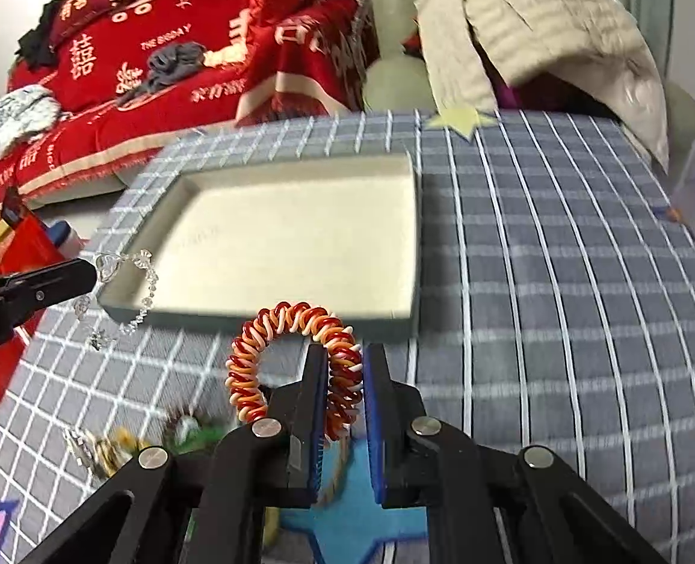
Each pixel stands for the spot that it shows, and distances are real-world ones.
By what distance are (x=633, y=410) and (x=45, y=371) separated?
0.535 m

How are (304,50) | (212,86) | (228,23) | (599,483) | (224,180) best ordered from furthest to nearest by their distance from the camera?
(228,23), (212,86), (304,50), (224,180), (599,483)

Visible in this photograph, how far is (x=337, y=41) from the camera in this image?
37.85 inches

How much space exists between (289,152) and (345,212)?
0.167 meters

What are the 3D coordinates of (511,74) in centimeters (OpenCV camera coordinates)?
(30.5, -37.7, 55.4)

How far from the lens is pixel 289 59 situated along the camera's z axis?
867mm

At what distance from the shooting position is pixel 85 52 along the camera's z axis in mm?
1387

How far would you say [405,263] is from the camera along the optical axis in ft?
1.031

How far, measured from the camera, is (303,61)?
0.878 metres

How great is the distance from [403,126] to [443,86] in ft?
0.898

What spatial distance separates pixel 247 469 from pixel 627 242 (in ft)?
1.232

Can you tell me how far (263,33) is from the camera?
0.962m

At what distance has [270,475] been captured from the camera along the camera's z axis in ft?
0.214

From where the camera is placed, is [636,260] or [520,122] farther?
[520,122]

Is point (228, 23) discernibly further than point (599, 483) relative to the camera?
Yes

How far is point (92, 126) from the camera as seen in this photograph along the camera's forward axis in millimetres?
1191

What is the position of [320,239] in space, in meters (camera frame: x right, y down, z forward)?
(-0.026, -0.040, 0.349)
